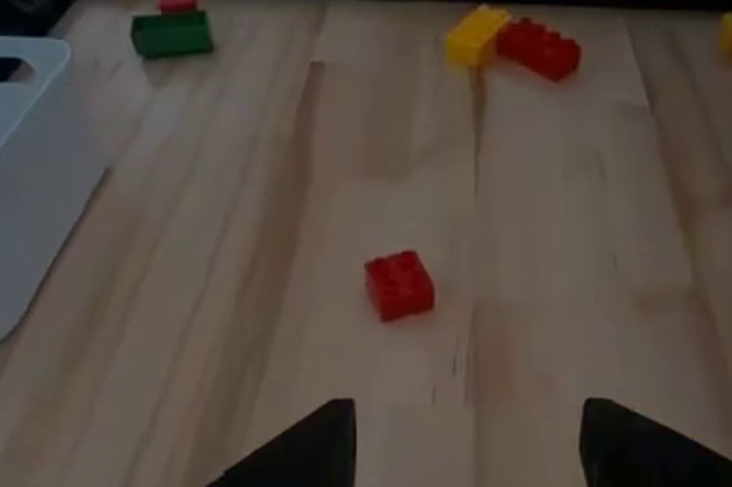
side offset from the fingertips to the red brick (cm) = 2 left
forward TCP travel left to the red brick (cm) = 24
